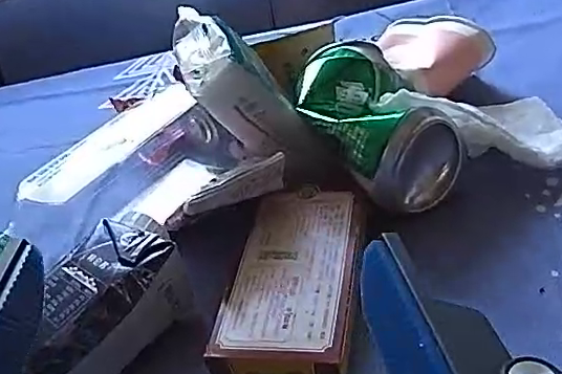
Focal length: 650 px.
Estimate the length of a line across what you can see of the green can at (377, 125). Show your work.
True size ≈ 10.7 cm
Edge pixels: (310, 58), (446, 195)
Size in pixels = √((446 − 310)² + (195 − 58)²) = 193 px
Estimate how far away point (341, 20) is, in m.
0.591
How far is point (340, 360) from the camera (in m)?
0.240
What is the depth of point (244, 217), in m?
0.372
